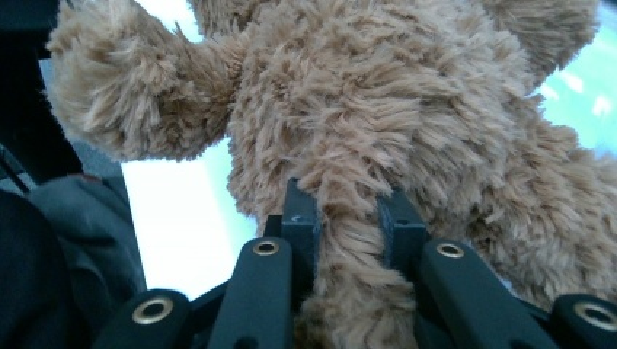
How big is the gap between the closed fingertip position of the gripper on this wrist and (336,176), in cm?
2.7

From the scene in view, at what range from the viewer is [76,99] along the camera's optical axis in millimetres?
93

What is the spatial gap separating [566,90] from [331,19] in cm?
30.7

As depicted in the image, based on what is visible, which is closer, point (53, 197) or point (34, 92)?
point (53, 197)

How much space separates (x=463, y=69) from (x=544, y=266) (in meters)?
0.071

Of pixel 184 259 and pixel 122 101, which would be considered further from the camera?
pixel 184 259

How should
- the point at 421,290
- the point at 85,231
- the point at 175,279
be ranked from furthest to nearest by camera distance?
the point at 85,231 > the point at 175,279 > the point at 421,290

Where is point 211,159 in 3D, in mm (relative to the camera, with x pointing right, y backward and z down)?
(-80, -261, -13)

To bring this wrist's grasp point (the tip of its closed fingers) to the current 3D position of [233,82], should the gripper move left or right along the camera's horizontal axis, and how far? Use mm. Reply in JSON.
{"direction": "left", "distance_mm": 40}

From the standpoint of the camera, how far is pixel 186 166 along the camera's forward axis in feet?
0.845

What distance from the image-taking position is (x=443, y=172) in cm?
9.5

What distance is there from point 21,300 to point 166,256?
4.08 inches

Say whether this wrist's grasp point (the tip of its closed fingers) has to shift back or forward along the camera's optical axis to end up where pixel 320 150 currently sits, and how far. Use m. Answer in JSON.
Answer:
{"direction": "back", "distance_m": 0.022}

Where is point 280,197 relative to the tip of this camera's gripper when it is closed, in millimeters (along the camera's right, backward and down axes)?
(-18, 14, 0)

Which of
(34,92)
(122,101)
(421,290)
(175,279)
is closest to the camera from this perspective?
(421,290)

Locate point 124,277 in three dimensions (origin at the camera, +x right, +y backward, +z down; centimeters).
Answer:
(-18.4, -31.5, 10.3)

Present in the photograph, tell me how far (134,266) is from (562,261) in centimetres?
34.6

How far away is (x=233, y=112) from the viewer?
0.124 m

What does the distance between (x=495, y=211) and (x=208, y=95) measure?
11.1 cm

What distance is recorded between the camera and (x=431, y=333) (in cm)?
6.4

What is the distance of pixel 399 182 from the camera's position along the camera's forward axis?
9.0cm

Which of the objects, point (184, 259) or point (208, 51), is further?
point (184, 259)

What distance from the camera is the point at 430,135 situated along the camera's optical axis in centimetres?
9.1

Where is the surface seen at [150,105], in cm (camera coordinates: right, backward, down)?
(-5.0, -9.9, -2.2)

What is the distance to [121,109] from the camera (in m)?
0.096

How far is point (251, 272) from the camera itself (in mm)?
62
